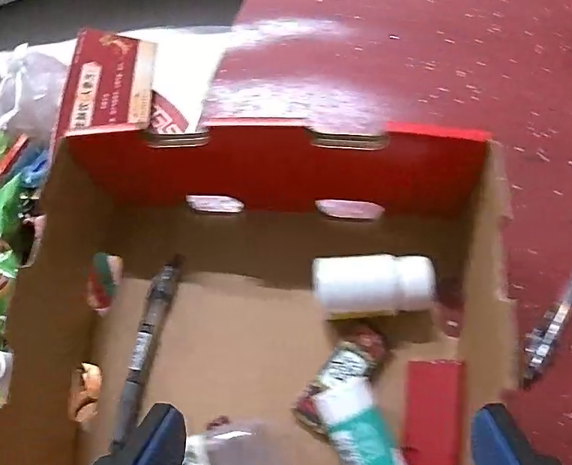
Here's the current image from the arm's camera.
1. Find the distance between point (286, 221) and the camera.
About 12.0 in.
2. When you look at this photo, can you tell me which of the two, point (88, 278) or point (46, 388), is positioned farther away from the camera that took it?
Point (88, 278).
3. How far is point (329, 415) from where the picture was taken?
About 8.6 in.
4. i need the depth for point (193, 13)
About 46.4 in.
5. Not the pixel distance, the real one: how far is point (88, 278) from point (286, 221)?
About 5.5 in.
